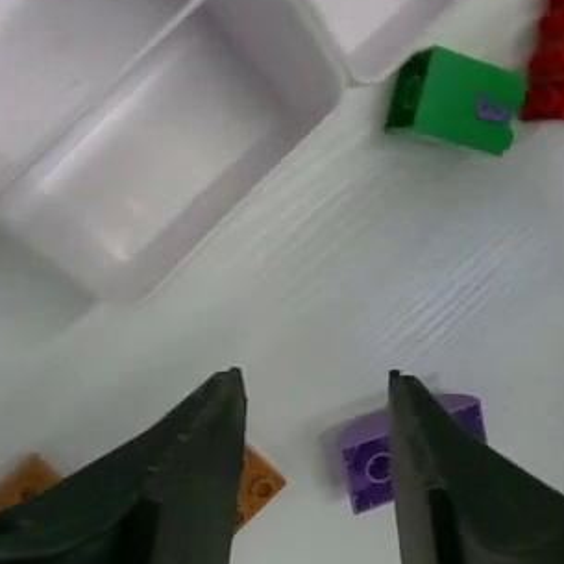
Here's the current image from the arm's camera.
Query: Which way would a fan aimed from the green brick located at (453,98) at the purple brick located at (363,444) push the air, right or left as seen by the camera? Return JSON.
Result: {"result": "left"}
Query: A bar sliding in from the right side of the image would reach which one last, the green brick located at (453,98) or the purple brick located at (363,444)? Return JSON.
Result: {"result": "the purple brick"}
